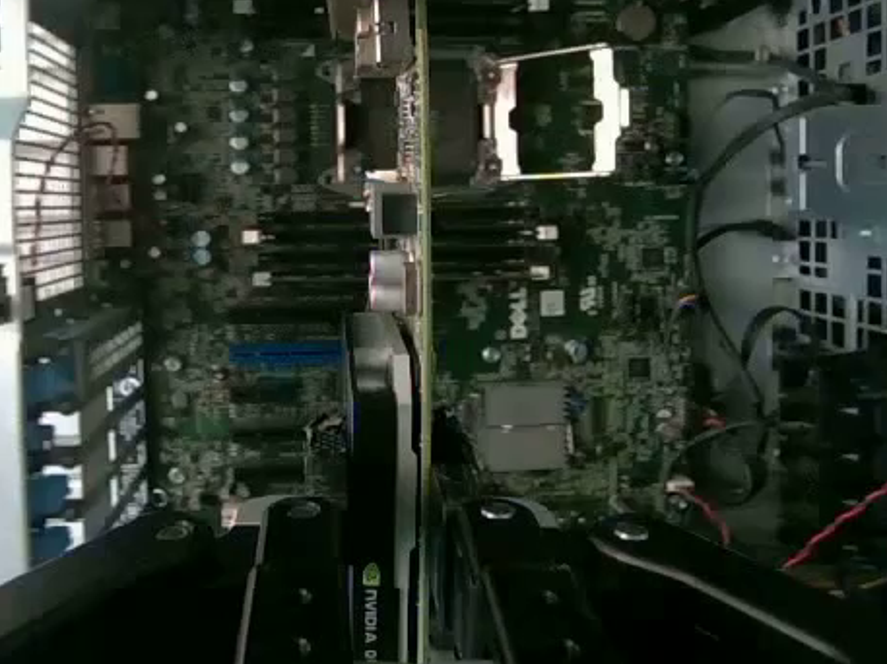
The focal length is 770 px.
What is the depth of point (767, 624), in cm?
8.1
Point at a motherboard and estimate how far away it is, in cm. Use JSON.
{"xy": [558, 243], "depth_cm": 39.5}
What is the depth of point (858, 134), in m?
0.319
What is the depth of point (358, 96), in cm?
38.8
